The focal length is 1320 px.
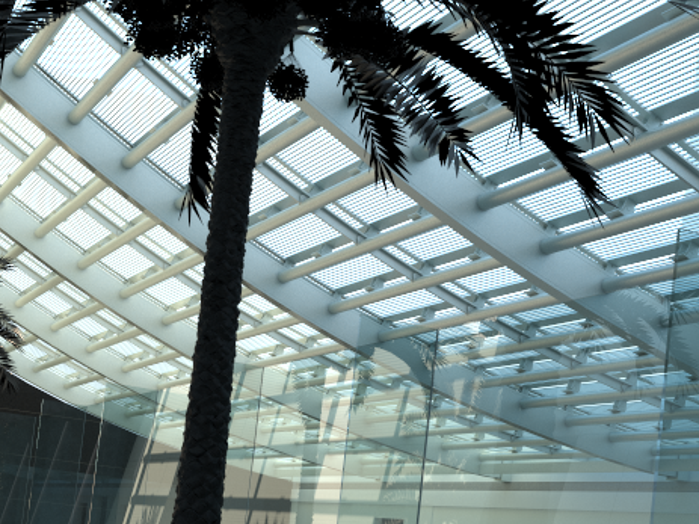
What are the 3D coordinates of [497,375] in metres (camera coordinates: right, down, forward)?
(0.80, 0.61, 7.05)

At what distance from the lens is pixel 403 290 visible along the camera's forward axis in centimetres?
1862

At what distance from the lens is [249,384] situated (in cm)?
1025

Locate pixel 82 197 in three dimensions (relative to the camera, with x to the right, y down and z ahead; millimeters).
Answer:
(-4334, -1007, 22039)

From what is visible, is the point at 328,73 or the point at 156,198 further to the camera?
the point at 156,198

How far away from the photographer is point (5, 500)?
17594 millimetres

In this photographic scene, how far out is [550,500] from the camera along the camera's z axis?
20.8ft

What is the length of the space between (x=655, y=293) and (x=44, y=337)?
87.5 feet

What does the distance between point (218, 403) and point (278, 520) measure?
211cm

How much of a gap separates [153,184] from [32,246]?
241 inches

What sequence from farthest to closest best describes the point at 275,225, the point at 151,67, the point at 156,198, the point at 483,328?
the point at 156,198, the point at 275,225, the point at 151,67, the point at 483,328

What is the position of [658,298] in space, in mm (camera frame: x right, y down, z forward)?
(1391, 162, 5906)

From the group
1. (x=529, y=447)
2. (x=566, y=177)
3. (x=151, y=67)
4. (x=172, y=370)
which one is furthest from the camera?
(x=172, y=370)

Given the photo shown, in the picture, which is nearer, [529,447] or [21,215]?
[529,447]

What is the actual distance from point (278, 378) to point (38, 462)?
20.0 feet

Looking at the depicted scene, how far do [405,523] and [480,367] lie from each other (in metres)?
1.05

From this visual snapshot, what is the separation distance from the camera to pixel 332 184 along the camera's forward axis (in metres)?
17.6

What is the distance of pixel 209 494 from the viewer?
24.7ft

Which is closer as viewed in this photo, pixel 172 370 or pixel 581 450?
pixel 581 450

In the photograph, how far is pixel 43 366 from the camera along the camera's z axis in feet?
117

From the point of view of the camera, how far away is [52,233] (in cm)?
2545

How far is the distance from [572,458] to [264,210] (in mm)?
13564

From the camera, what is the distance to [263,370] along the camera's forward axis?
33.8 feet
